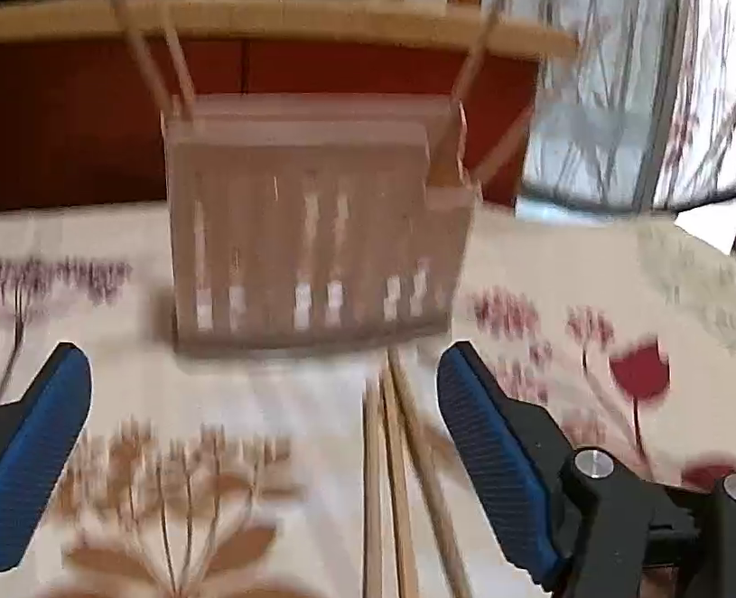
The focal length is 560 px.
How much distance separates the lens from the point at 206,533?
9.02 inches

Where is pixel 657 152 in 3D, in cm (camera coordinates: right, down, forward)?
(89.7, -39.7, 148.6)

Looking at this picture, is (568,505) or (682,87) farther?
(682,87)

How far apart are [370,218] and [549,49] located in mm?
459

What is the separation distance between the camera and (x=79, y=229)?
1.520 feet

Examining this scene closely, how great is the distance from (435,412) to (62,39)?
583mm

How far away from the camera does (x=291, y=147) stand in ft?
0.863

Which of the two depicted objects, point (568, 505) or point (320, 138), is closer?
point (568, 505)

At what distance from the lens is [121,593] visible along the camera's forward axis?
19.3 cm

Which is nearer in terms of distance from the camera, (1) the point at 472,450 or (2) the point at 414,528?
(1) the point at 472,450

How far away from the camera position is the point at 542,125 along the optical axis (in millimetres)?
1464

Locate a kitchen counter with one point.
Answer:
[177,15]

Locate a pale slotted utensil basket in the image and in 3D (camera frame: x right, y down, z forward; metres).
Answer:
[312,241], at (-0.030, -0.031, 0.298)

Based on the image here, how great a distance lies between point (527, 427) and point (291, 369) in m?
0.253

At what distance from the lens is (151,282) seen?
15.51 inches

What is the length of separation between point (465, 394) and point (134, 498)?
0.196 metres

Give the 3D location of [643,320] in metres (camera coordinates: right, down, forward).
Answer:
(0.228, 0.025, 0.421)

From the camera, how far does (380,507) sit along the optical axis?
25.6cm

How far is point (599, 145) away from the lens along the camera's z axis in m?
1.509
